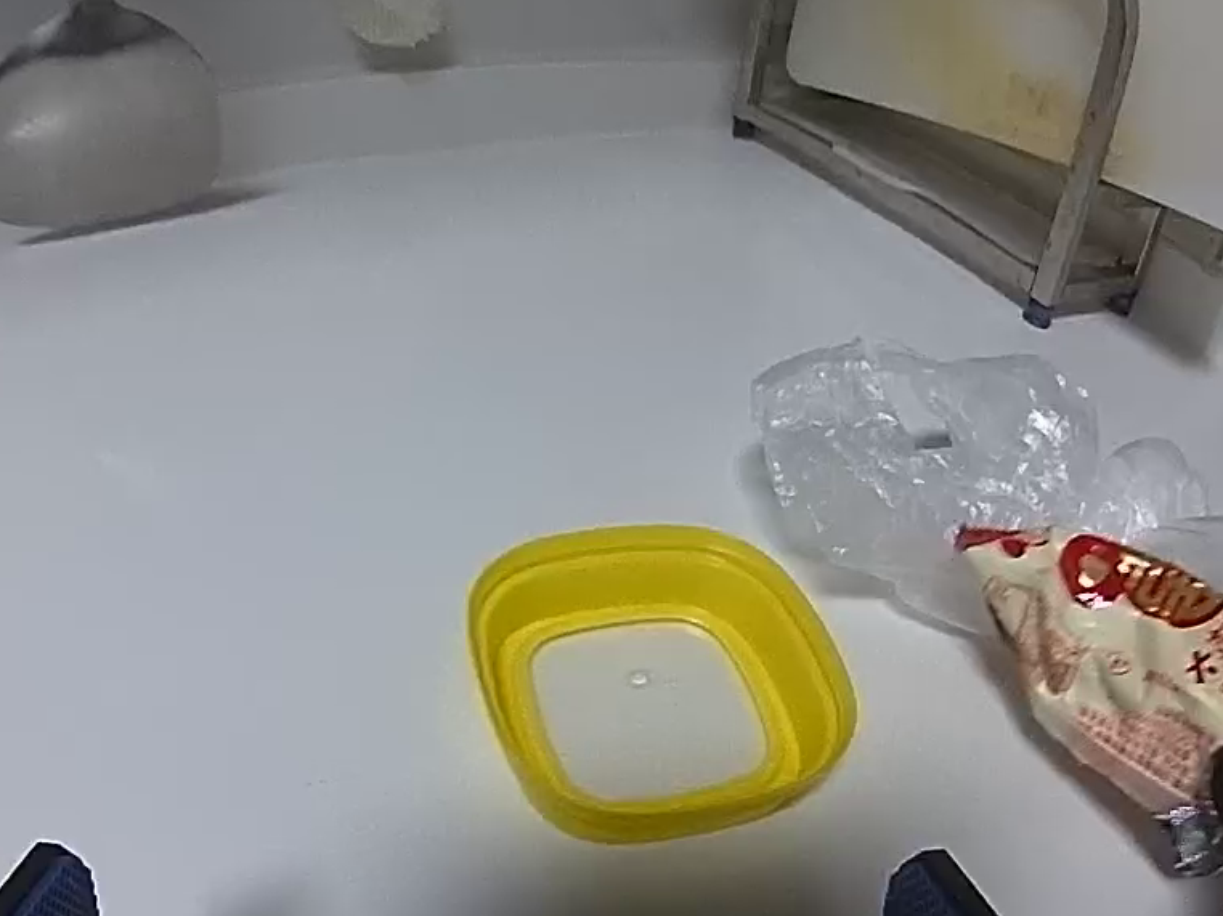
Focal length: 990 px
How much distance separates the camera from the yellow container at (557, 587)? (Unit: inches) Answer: around 8.3 inches
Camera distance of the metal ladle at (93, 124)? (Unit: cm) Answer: around 30.6 centimetres
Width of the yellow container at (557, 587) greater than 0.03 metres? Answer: yep
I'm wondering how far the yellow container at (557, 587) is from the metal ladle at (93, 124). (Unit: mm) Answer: around 247 millimetres
